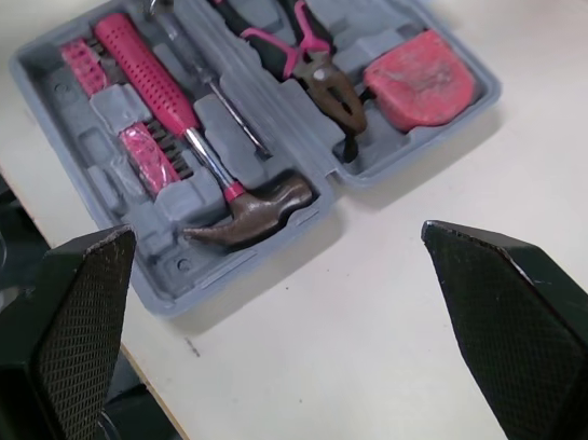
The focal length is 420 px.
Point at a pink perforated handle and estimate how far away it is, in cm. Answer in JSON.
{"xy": [117, 32], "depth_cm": 27.3}
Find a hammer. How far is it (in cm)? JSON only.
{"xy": [258, 216], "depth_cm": 23.3}
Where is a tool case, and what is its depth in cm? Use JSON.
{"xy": [370, 2], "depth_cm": 28.7}
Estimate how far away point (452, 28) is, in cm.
28.8
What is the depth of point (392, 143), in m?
0.253
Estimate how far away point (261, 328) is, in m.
0.229
